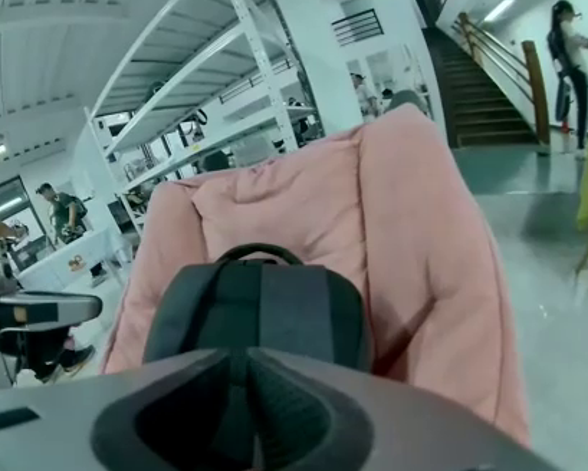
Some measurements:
Estimate the distance that separates the surface at x=256, y=170 and the backpack located at x=258, y=309. 30.9 centimetres.
Give me the range from the camera to the surface at x=396, y=372. 25.4 centimetres.
distance camera the surface at x=256, y=170 45.1 centimetres.
Are the camera and the surface at x=150, y=264 separated by more than 90 centimetres? (Y/N) N.
